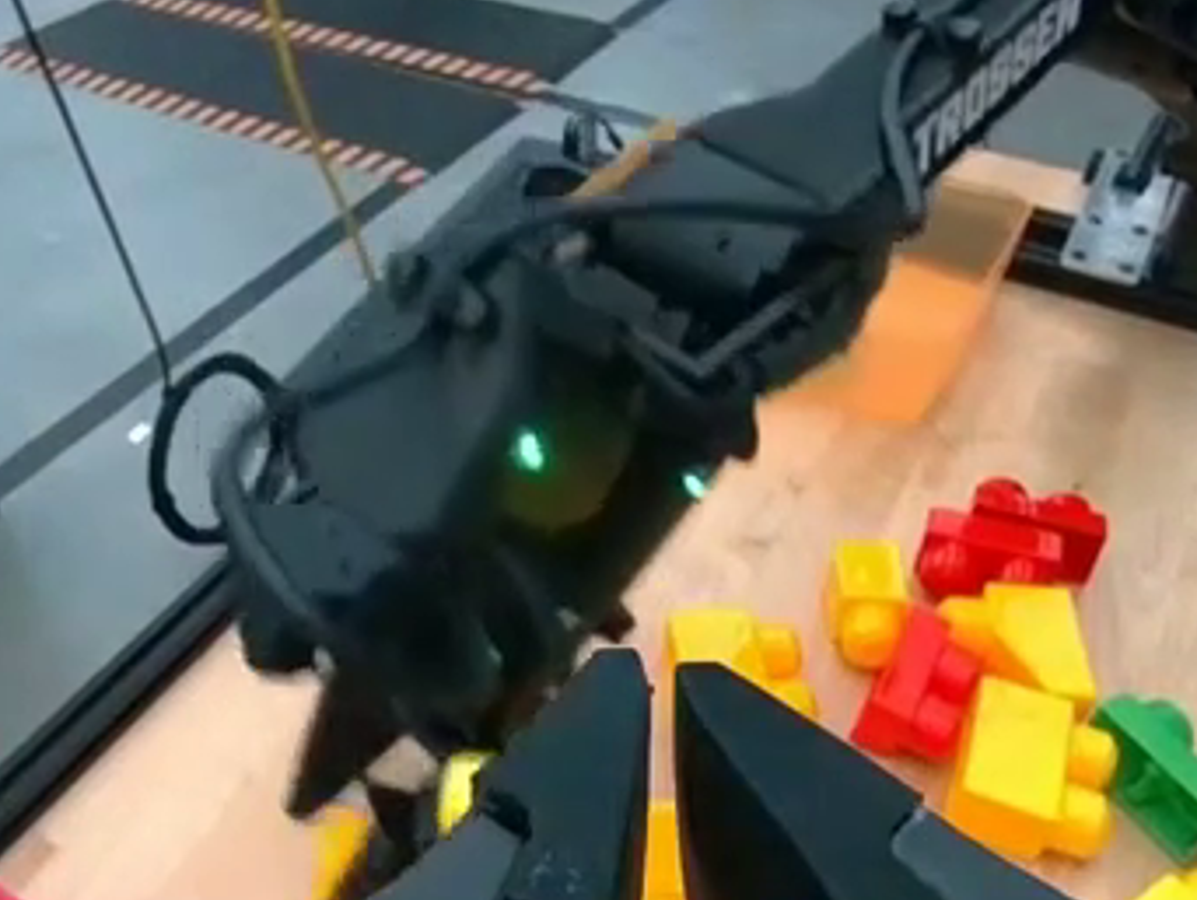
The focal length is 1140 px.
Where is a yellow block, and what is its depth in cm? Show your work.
Pixel: (1037, 761)
Edges: (957, 754), (1105, 795)
Span in pixels = √((1105 - 957)² + (795 - 754)²) = 154 px
Physical span ≈ 6.3 cm
Distance from the camera = focal length · physical span / span in pixels = 1140 · 6.3 / 154 = 46.6 cm
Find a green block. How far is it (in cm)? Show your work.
Pixel: (1184, 793)
Edges: (1126, 807), (1191, 742)
Span in pixels = √((1191 - 1126)² + (807 - 742)²) = 92 px
Physical span ≈ 3.7 cm
Distance from the camera = focal length · physical span / span in pixels = 1140 · 3.7 / 92 = 45.8 cm
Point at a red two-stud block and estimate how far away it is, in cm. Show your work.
Pixel: (1062, 513)
Edges: (995, 481), (1097, 556)
Span in pixels = √((1097 - 995)² + (556 - 481)²) = 127 px
Physical span ≈ 6.1 cm
Distance from the camera = focal length · physical span / span in pixels = 1140 · 6.1 / 127 = 54.8 cm
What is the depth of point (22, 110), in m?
2.886
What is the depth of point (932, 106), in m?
0.328
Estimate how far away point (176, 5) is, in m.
3.377
